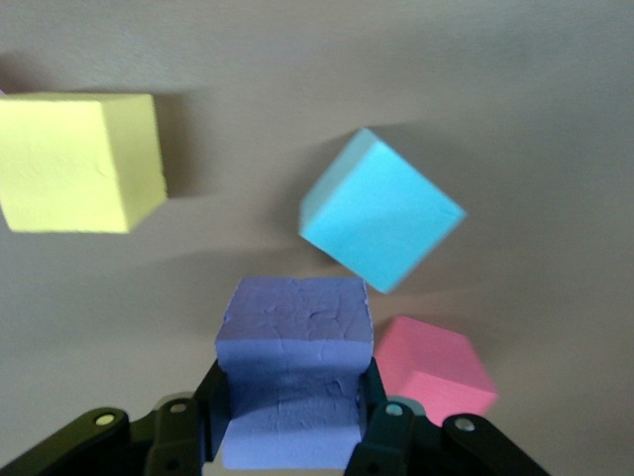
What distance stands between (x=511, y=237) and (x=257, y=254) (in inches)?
6.95

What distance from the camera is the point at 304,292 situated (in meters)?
0.161

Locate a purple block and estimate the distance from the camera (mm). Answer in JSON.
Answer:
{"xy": [294, 347], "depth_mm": 134}

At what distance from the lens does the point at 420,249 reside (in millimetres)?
201

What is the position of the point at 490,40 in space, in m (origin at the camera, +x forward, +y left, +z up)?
(0.214, -0.096, 0.114)

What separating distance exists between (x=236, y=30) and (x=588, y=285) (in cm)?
29.6

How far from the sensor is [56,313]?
28.2 centimetres

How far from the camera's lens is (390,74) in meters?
0.221

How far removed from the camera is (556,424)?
0.341m

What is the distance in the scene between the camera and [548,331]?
299 millimetres

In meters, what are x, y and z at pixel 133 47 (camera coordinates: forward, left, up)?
(0.212, 0.104, 0.109)

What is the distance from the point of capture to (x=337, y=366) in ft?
0.452

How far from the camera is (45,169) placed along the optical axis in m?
0.179

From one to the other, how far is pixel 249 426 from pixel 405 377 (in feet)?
0.434

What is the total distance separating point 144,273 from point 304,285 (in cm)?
15.7

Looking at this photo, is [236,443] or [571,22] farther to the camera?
[571,22]

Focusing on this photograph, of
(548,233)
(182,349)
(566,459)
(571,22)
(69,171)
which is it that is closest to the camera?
(69,171)

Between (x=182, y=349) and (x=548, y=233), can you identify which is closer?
(x=548, y=233)
